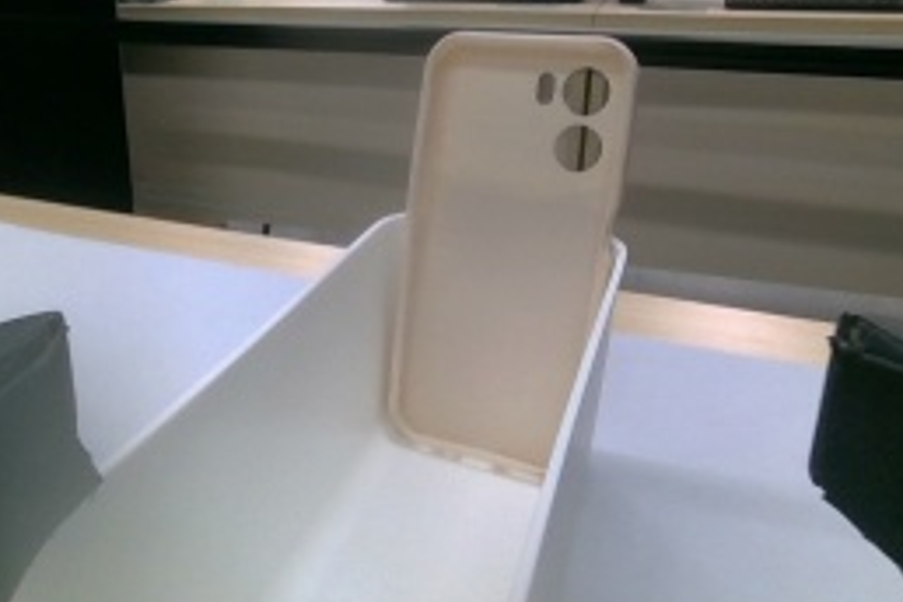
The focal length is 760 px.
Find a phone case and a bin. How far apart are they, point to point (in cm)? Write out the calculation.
Phone case: pixel (509, 253), depth ≈ 30.3 cm
Bin: pixel (334, 568), depth ≈ 26.6 cm
Gap across the image ≈ 13.1 cm
Depth gap = 30.3 - 26.6 = 3.7 cm
Total distance = √(gap across the image² + depth gap²) = √(13.1² + 3.7²) = 13.6 cm
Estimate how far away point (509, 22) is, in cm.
135.6
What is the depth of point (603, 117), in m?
0.279
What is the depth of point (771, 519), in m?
0.286
